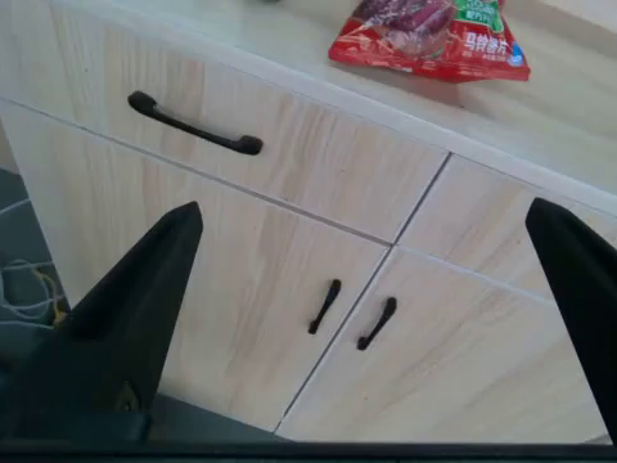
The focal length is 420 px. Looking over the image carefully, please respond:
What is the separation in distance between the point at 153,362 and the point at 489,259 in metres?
0.433

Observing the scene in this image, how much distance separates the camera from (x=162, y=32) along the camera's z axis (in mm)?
345

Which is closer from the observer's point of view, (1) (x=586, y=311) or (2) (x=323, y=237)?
(1) (x=586, y=311)

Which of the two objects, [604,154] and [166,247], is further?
[604,154]

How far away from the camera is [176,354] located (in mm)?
917

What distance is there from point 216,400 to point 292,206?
823 mm

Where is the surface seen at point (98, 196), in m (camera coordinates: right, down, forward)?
(-0.258, -0.044, 0.541)

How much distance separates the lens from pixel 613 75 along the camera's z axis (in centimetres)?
52.3

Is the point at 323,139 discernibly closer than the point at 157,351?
No

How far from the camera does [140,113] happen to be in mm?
414

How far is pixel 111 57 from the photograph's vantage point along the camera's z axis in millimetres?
373

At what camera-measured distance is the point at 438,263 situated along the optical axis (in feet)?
1.561

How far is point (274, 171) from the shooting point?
426mm

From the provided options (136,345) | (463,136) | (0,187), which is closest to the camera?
(136,345)

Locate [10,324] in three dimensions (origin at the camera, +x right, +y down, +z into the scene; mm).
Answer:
(-756, 238, 1130)

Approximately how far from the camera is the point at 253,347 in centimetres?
77.4

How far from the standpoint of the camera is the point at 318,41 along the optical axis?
0.384 m

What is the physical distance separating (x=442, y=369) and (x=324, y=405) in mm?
343

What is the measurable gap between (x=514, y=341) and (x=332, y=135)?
0.410 metres

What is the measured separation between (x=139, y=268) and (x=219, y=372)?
90.1cm

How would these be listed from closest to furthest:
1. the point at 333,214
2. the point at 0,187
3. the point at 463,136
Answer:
the point at 463,136
the point at 333,214
the point at 0,187

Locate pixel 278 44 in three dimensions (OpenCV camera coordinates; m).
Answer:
(-0.025, -0.162, 0.367)

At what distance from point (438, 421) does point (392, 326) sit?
0.377 m
